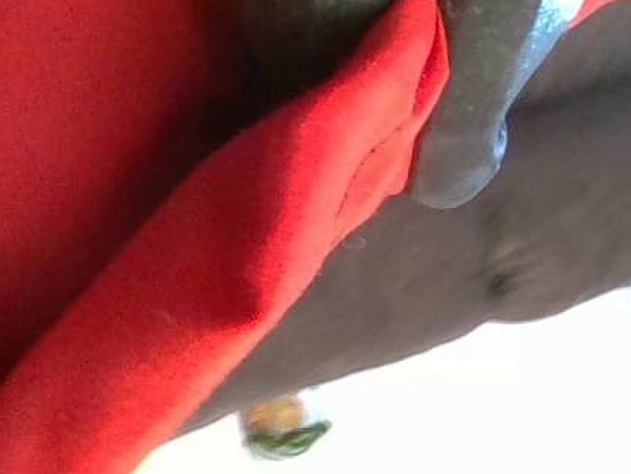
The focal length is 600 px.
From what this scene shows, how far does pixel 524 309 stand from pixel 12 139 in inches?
24.56

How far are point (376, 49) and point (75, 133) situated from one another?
3.5 centimetres

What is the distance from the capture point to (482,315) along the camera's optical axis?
2.047ft

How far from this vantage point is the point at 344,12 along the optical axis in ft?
0.171

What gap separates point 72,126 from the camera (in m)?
0.066

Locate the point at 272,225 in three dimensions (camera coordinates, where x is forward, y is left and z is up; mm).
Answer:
(54, 4, 1)

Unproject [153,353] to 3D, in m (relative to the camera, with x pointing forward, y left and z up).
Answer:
(0.057, 0.015, -0.011)

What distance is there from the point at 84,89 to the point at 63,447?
3.6 centimetres

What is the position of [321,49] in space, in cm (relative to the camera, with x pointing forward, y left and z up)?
(5.6, -0.1, 1.8)

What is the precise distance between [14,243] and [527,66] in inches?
2.29

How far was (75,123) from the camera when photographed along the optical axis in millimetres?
65

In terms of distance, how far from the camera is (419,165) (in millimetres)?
80

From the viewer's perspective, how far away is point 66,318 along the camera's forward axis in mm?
62

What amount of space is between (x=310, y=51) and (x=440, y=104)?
17 mm

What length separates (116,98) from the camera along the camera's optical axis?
6.5 cm

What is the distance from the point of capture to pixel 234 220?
5.5 cm

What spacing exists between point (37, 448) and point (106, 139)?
0.032 m

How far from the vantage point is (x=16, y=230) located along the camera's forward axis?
66 millimetres
